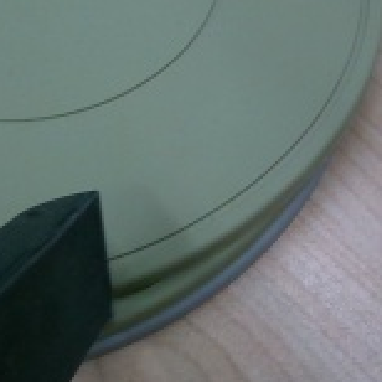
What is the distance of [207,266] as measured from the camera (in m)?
0.113

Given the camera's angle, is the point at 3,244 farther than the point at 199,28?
No

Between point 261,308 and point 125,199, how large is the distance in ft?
0.119

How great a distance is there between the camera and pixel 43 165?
4.24 inches

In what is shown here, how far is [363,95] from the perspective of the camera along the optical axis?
128mm

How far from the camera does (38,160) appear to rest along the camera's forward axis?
109 mm

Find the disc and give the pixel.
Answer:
(48, 65)

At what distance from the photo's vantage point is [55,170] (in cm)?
10.8

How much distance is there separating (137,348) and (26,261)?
0.048m

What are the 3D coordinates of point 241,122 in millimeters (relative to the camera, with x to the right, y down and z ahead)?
(11, -15, 119)

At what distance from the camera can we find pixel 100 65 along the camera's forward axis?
119 millimetres

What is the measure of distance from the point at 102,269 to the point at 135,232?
0.026m

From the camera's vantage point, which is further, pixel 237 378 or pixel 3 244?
pixel 237 378

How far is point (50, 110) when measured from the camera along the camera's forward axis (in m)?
0.124

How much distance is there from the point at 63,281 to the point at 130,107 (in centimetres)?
5.6

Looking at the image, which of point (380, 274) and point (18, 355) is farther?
point (380, 274)

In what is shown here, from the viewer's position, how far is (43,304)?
0.243ft

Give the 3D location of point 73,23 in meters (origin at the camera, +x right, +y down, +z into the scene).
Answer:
(-0.024, -0.036, 0.123)
